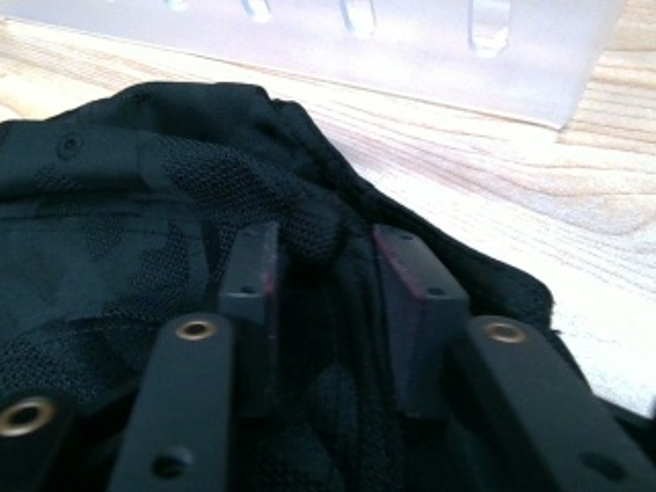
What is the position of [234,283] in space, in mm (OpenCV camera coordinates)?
(-17, 7, 78)

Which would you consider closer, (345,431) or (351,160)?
(345,431)

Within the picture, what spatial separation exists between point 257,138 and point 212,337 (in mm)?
85

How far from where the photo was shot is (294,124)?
137mm

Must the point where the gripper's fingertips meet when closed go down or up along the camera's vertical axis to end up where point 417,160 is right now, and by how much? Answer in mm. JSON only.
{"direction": "up", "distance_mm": 32}

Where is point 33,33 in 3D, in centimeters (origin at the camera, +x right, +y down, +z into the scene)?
(-15.8, -11.5, 22.2)

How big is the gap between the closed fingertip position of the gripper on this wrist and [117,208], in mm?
59

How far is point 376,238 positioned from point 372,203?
0.071ft

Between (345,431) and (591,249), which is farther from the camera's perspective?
(591,249)

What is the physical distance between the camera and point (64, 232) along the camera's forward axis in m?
0.116

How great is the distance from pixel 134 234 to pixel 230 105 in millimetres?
52

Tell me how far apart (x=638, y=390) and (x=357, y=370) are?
2.96 inches

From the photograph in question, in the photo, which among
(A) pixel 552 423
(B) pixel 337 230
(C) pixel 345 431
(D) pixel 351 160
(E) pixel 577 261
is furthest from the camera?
(D) pixel 351 160

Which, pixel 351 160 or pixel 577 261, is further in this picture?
pixel 351 160

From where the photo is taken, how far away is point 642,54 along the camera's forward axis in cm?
15.7

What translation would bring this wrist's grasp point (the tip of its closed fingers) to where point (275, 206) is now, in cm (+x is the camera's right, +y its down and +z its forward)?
(-1.1, -1.4, 0.2)

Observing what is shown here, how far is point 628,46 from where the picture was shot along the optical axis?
0.159m

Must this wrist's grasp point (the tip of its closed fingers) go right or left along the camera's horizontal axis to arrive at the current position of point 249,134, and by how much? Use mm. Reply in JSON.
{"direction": "left", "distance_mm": 23}

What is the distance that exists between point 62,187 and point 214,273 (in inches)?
2.20

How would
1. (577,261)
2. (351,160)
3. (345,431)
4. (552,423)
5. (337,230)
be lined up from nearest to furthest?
(552,423) < (345,431) < (337,230) < (577,261) < (351,160)

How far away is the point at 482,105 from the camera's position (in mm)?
153

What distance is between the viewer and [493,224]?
0.460 ft

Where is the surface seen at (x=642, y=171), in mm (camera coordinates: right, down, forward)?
(93, -22, 140)

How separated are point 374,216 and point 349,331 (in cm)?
3.6

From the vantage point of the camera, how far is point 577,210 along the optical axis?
0.454 ft

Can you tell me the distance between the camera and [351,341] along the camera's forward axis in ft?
0.316

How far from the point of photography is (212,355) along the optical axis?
0.063 m
